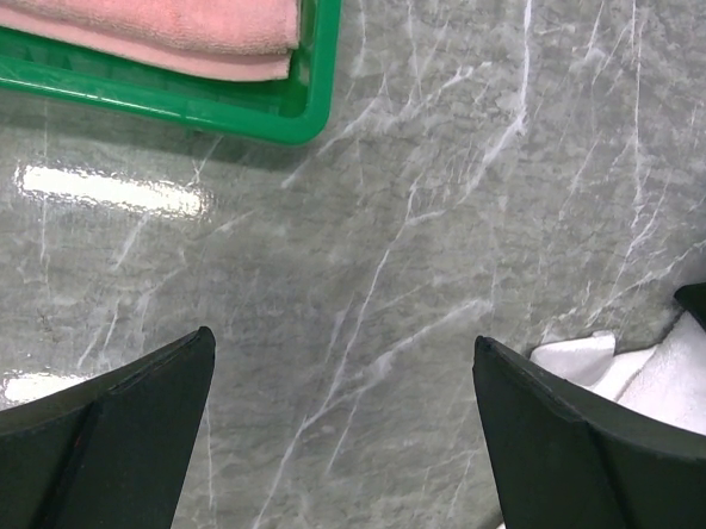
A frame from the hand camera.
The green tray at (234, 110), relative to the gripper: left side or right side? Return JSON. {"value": "left"}
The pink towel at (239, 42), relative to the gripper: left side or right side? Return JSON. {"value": "left"}
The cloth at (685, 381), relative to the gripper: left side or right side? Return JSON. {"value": "right"}
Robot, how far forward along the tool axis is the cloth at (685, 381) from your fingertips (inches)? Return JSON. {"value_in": 4.5}
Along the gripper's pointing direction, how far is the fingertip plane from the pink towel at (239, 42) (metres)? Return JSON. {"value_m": 0.156}
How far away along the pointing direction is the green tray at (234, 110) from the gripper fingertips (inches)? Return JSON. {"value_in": 4.3}
